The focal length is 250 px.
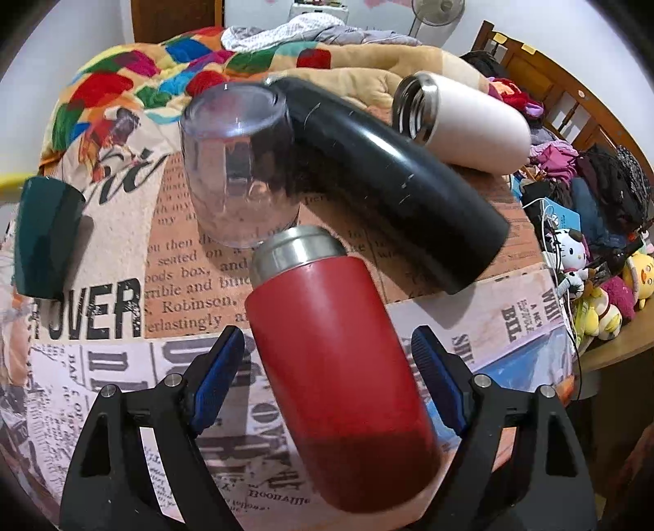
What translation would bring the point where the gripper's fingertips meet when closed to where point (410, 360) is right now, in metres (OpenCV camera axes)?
(0.051, 0.025, 0.011)

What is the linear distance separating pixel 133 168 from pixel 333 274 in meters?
0.228

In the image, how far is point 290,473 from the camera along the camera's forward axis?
10.3 centimetres

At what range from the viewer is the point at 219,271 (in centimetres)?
14.8

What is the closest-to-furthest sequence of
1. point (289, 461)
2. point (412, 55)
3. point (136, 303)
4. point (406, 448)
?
point (406, 448), point (289, 461), point (136, 303), point (412, 55)

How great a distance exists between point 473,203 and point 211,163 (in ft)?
0.449

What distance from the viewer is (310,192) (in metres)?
0.183

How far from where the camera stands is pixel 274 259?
101mm

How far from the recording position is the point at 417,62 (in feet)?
1.360

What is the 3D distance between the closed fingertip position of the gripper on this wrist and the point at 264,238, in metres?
0.070

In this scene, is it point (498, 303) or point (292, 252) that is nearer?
point (292, 252)

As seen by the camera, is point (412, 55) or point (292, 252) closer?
point (292, 252)

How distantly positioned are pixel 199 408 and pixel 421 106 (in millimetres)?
234

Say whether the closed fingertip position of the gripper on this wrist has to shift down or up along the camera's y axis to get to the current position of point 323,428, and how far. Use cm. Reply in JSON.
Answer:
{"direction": "down", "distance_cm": 2.5}

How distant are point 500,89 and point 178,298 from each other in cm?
113.7

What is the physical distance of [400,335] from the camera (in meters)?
0.148

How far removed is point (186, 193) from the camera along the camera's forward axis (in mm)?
169

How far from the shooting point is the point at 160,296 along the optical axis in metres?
0.135

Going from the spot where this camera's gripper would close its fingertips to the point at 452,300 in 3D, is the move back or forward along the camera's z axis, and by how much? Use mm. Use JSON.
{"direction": "forward", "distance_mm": 32}

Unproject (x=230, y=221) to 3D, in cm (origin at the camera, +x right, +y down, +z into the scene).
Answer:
(-5.6, -2.4, 13.5)

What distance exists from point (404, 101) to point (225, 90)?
0.524 ft

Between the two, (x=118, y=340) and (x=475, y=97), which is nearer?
(x=118, y=340)

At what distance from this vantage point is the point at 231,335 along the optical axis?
4.05 inches

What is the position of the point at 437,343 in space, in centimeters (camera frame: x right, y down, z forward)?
(4.7, 3.5, 9.7)

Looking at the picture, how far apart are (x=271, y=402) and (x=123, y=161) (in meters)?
0.352

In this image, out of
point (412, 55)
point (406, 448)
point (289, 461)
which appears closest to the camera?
point (406, 448)

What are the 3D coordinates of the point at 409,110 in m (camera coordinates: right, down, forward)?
(0.071, -0.134, 0.184)
